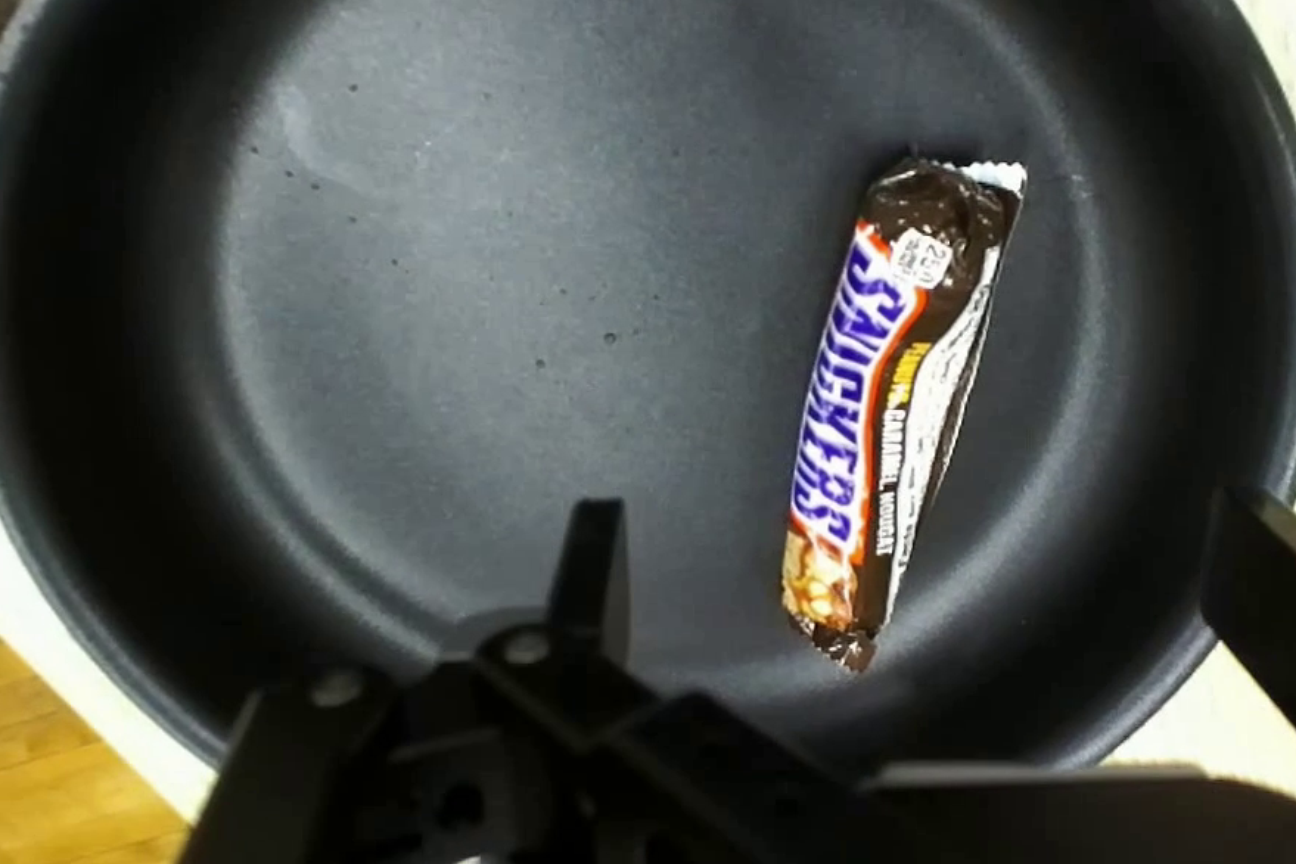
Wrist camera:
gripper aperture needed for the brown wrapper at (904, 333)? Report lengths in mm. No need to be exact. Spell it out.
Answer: thirty-nine millimetres
